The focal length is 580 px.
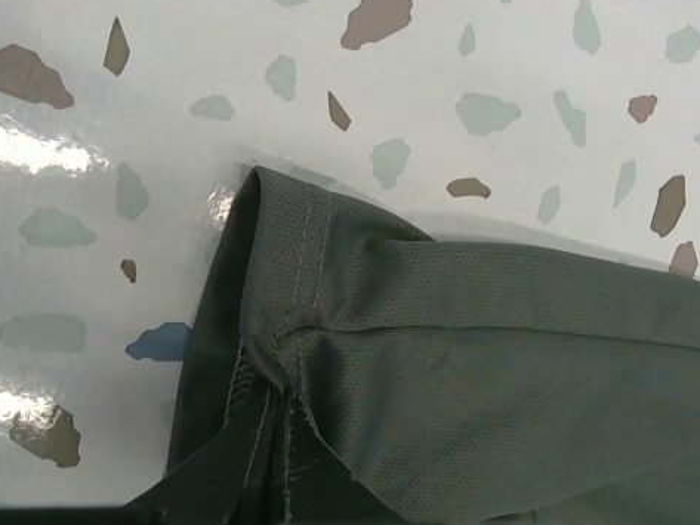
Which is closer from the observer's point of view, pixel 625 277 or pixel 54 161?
pixel 54 161

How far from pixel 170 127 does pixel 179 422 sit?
0.253 feet

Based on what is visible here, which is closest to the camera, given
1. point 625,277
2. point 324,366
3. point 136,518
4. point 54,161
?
point 136,518

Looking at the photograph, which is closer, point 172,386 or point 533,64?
point 172,386

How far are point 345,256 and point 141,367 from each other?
62 millimetres

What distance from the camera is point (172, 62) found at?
143 mm

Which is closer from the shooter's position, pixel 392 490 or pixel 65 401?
pixel 65 401

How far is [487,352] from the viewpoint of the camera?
177mm

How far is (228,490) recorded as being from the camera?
79 mm

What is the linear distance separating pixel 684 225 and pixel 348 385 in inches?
5.05

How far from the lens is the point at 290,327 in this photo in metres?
0.16

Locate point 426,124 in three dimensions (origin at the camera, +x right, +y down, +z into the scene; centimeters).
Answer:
(2.1, -3.8, 16.7)

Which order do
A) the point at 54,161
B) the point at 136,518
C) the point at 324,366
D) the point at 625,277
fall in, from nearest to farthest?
the point at 136,518 < the point at 54,161 < the point at 324,366 < the point at 625,277

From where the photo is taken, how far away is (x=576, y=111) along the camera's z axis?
0.18 m

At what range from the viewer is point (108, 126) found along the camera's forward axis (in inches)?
5.49

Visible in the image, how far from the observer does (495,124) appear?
174 mm

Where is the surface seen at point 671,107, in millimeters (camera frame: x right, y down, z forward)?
(102, -49, 194)

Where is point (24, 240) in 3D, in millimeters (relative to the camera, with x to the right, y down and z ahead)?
(-79, -6, 135)

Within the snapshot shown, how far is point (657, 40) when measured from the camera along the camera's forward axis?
18.9cm

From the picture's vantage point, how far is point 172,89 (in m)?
0.14

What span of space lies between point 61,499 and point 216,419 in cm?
4.6

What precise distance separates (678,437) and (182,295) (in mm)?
176
